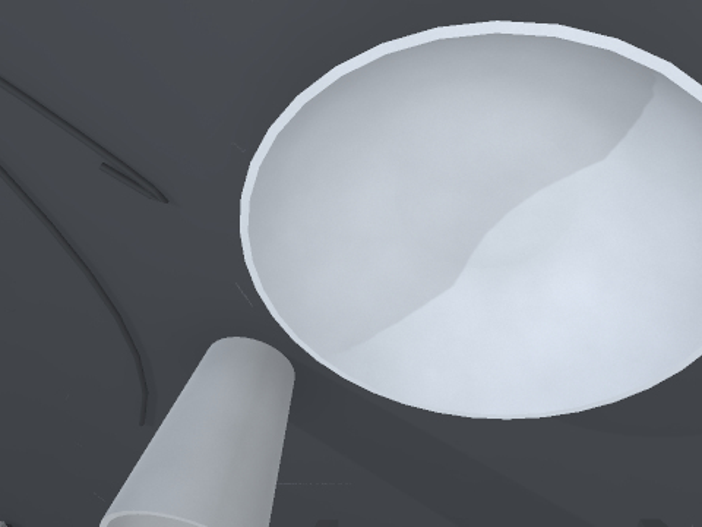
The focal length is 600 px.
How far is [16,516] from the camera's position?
1.856 ft

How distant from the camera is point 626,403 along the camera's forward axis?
301mm

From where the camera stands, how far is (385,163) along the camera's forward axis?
0.227 metres

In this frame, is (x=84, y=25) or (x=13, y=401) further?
(x=13, y=401)

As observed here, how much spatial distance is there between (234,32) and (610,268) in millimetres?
164

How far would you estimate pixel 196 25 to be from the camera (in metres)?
0.209

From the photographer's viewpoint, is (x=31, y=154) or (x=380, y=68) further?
(x=31, y=154)

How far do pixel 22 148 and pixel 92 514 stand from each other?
0.389 m

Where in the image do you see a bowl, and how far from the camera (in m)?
(506,220), 0.235 m

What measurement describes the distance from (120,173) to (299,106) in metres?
0.120

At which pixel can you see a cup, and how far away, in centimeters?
(214, 445), 26.7 centimeters

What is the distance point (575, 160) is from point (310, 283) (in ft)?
0.362

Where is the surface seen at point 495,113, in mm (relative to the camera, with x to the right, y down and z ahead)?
(49, -51, 206)

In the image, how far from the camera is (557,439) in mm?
332

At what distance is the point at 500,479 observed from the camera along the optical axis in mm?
370

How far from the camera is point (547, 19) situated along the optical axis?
0.612ft

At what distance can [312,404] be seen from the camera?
353 millimetres

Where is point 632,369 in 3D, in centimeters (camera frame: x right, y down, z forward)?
(10.7, 4.0, 22.9)

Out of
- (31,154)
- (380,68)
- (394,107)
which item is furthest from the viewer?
(31,154)
